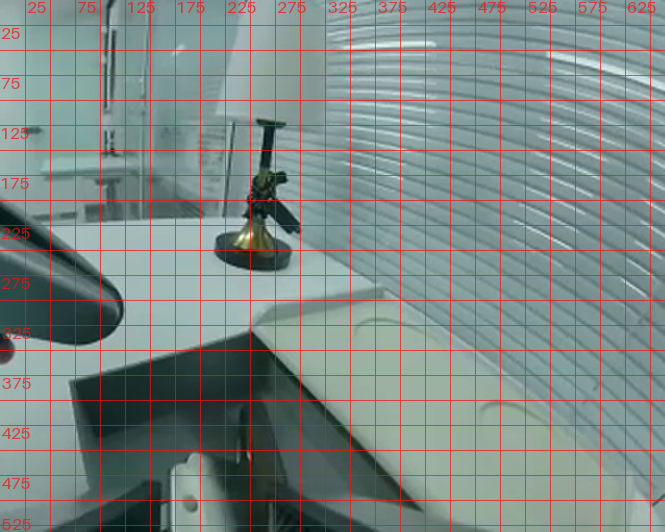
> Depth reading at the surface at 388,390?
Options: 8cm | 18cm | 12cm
18cm
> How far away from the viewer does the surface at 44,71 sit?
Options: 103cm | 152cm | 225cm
225cm
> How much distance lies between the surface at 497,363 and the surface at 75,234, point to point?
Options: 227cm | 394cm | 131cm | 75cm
75cm
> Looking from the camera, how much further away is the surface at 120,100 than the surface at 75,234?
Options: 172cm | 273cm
172cm
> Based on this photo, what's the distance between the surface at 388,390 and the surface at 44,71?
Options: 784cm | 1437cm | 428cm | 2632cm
428cm
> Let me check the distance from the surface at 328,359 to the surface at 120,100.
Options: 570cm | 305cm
305cm
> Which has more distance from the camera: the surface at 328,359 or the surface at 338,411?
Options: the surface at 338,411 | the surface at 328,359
the surface at 328,359
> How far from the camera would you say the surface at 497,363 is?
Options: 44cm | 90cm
44cm
